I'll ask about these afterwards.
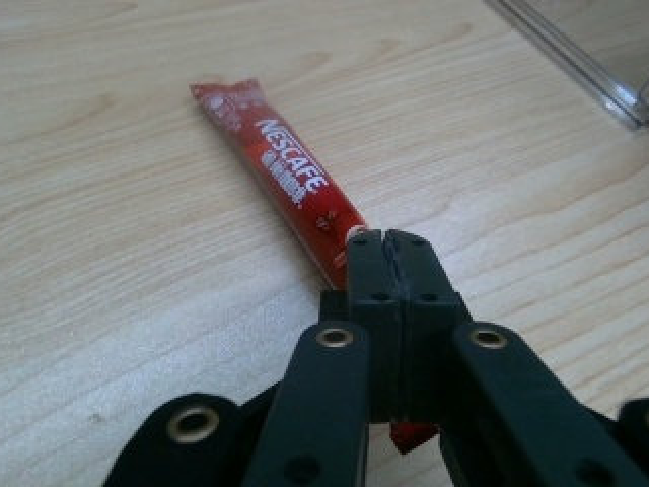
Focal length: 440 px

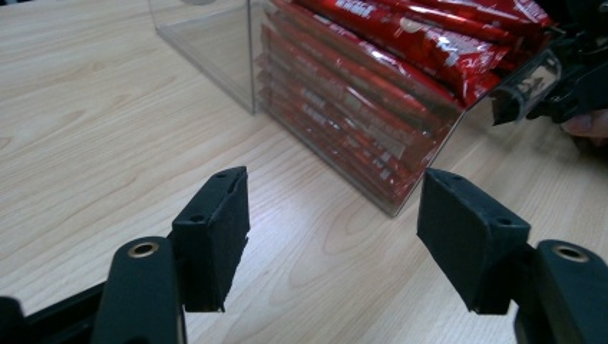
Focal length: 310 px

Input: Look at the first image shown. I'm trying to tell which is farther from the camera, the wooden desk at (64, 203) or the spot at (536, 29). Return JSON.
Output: {"answer": "spot at (536, 29)"}
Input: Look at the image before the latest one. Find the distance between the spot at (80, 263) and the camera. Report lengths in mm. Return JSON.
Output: {"answer_mm": 126}
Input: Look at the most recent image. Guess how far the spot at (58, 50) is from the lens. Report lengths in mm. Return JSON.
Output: {"answer_mm": 305}
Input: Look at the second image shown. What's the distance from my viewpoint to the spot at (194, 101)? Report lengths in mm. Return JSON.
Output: {"answer_mm": 275}
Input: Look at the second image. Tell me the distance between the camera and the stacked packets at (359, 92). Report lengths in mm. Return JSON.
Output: {"answer_mm": 184}
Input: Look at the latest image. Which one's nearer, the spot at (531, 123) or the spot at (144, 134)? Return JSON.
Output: {"answer": "spot at (144, 134)"}
